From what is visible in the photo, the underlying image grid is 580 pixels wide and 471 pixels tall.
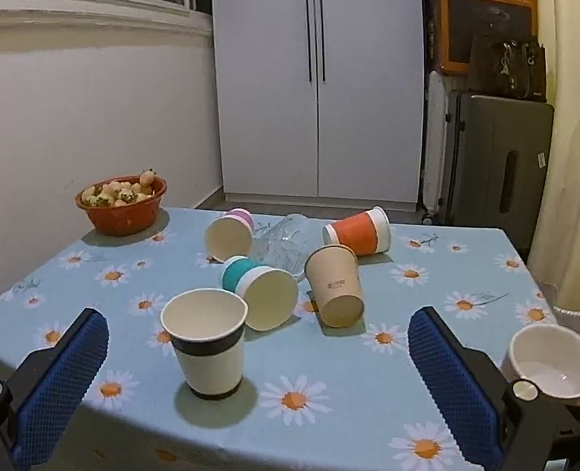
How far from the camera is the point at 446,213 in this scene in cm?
138.4

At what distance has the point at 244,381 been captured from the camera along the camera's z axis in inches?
14.00

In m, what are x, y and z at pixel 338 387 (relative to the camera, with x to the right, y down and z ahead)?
(0.050, 0.150, 0.347)

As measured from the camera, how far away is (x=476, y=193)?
121.1 centimetres

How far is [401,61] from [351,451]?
163.7cm

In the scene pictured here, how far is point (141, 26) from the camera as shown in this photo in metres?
1.10

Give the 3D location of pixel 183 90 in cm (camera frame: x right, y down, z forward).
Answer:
(-45.8, -62.8, 149.0)

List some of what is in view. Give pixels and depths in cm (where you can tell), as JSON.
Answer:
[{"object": "tipped clear glass", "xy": [283, 245]}, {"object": "dark band", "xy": [207, 345]}, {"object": "beige mug", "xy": [554, 361], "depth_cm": 29.1}, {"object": "daisy-print cloth", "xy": [443, 287], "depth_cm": 49.4}, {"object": "orange bowl", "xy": [122, 205], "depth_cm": 61.2}]

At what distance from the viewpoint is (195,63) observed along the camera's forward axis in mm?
1553

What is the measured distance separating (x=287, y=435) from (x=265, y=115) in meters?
1.65

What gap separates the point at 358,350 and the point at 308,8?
62.78 inches

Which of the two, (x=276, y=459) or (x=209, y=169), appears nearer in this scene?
(x=276, y=459)

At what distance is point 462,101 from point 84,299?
1.27 m

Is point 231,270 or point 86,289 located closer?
point 231,270

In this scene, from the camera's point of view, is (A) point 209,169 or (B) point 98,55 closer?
(B) point 98,55

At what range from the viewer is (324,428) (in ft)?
0.99

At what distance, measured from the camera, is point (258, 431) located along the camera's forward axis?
29.9cm

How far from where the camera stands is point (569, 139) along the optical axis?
964 mm
